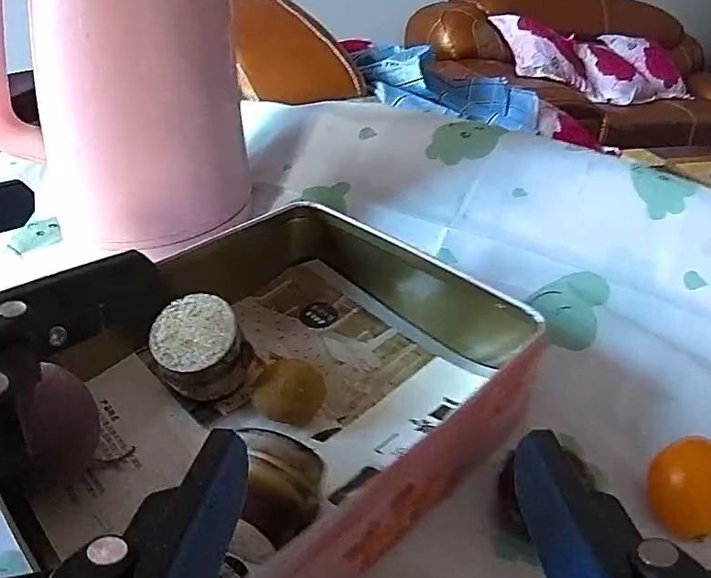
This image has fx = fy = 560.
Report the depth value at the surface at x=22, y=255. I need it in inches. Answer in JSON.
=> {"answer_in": 13.4}
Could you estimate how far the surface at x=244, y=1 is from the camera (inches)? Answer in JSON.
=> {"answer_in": 50.8}
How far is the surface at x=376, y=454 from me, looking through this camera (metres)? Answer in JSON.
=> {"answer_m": 0.214}
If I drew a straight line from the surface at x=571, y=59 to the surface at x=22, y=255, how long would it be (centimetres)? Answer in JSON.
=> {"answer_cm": 238.3}
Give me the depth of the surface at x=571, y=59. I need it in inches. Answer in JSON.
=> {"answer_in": 85.6}
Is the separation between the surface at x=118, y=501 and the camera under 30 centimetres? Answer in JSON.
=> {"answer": true}
